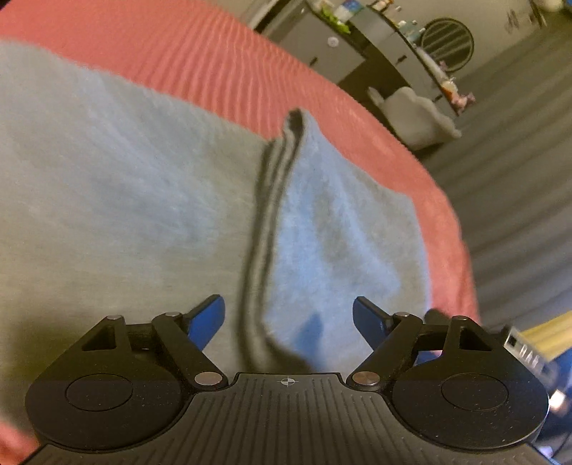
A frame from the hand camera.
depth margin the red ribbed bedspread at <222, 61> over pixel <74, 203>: 16.5 cm
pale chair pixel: <415, 114>
